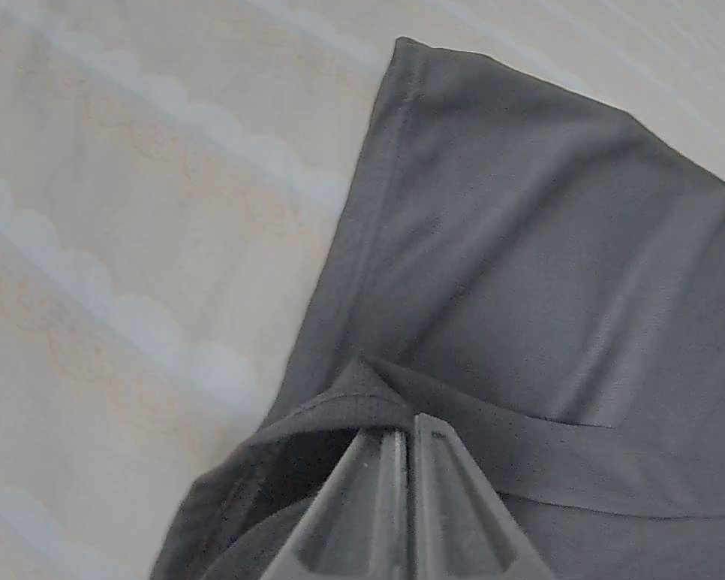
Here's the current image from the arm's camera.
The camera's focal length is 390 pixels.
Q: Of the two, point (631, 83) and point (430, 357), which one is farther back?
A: point (631, 83)
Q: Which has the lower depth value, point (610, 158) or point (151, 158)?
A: point (151, 158)
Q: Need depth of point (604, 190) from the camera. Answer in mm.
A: 172
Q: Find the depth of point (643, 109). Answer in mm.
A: 214
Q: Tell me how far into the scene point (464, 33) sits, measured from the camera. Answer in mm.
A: 192
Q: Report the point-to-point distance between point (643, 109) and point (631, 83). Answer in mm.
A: 25
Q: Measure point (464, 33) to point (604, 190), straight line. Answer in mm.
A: 122
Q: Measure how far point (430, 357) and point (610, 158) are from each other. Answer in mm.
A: 152
